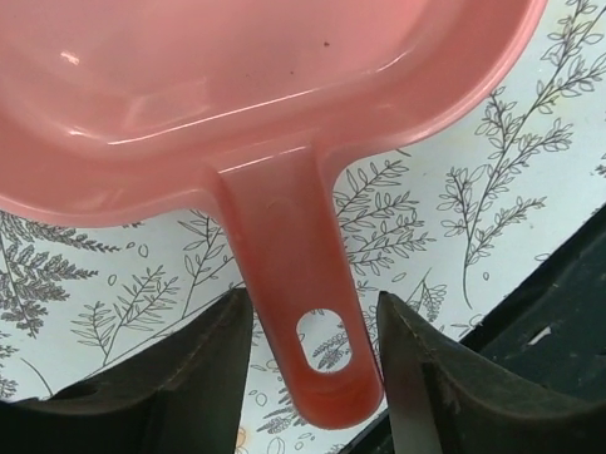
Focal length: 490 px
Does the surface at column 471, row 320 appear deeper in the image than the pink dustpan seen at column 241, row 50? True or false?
True.
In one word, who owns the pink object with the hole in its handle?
Unknown
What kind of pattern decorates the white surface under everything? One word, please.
Leaves
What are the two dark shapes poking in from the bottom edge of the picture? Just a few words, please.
The gripper's fingers
